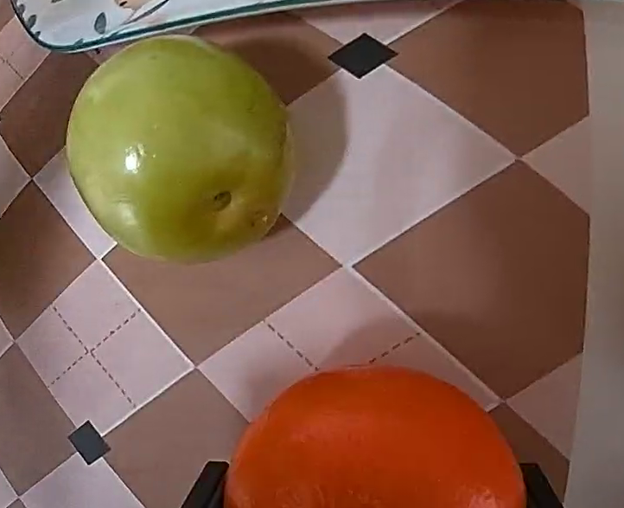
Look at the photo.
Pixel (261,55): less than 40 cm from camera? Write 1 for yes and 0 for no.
1
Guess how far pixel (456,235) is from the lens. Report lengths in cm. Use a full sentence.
The picture puts pixel (456,235) at a depth of 13 cm.
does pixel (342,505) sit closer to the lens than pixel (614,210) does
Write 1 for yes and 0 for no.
1
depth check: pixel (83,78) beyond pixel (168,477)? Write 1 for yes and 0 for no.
1
